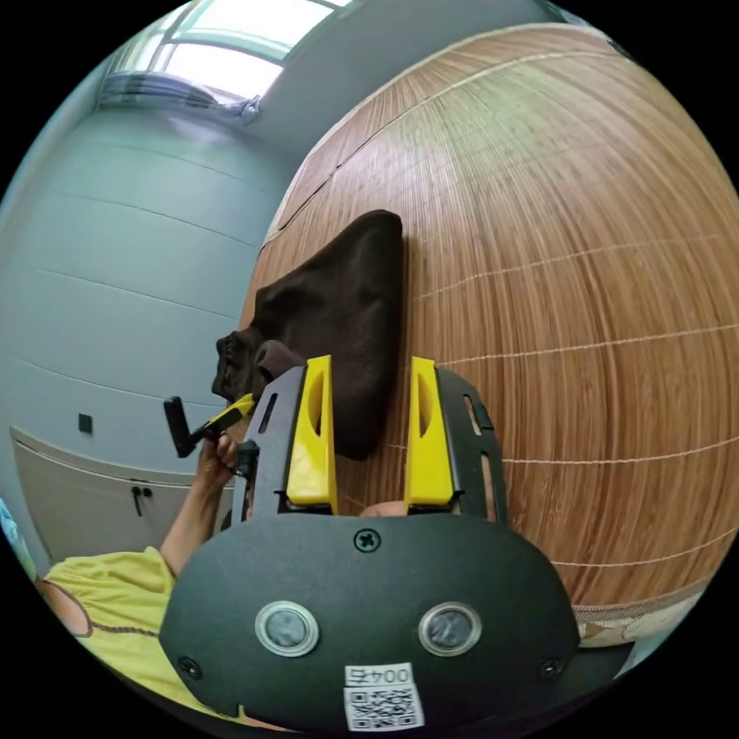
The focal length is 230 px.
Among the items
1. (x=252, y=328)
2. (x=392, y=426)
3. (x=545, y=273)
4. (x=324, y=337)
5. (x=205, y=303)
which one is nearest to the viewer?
(x=545, y=273)

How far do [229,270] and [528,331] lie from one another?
1.883m

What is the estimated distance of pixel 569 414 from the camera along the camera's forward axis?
12.0cm

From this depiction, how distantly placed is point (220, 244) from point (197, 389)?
43.52 inches

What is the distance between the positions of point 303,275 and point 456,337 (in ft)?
1.020

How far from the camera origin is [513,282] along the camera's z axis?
166 millimetres

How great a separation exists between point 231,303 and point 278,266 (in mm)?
1002

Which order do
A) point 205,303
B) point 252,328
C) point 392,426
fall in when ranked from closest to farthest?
point 392,426
point 252,328
point 205,303

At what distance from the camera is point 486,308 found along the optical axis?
0.181 m

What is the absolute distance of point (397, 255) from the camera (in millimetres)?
250

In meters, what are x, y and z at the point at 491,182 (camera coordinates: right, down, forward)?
(0.144, -0.220, 0.188)

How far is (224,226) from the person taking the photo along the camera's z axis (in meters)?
1.356

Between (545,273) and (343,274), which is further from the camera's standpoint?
(343,274)

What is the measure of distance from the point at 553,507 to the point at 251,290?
110.7 cm

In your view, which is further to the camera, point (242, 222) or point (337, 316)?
point (242, 222)

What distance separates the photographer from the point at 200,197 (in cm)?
117.2

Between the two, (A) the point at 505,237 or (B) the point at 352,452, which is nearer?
(A) the point at 505,237

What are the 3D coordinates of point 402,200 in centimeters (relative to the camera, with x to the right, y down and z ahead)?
(5.3, -26.9, 30.0)

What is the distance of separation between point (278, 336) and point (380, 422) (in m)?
0.354

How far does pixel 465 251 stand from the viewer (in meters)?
0.206

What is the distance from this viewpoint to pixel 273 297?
0.473 metres

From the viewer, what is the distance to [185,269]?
1.197 m

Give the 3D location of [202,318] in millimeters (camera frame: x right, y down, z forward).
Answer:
(-1182, -359, 1321)
